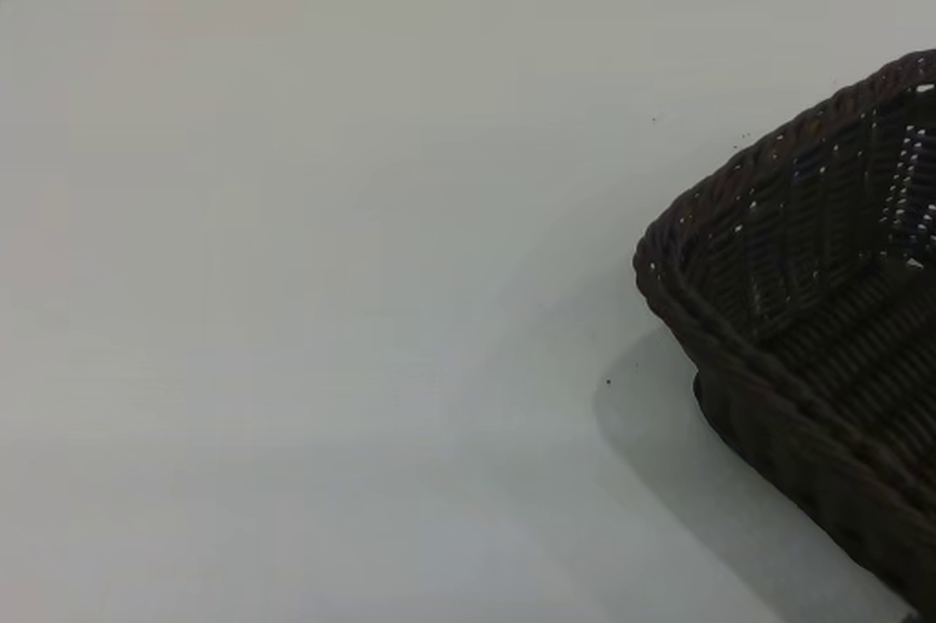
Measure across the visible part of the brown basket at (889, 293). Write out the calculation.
Actual size ≈ 21.4 cm
Edges: (878, 73), (878, 574)
Size in pixels = 574 - 73 = 501 px
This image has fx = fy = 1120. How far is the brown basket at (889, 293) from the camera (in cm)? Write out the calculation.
Distance from the camera = focal length × actual size / size in pixels = 1120 × 21.4 / 501 = 47.8 cm
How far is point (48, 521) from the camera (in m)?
0.45
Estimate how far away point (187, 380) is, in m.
0.49
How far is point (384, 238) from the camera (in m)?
0.54
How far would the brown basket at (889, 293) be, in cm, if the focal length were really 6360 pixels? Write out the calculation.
Distance from the camera = focal length × actual size / size in pixels = 6360 × 21.4 / 501 = 271.7 cm
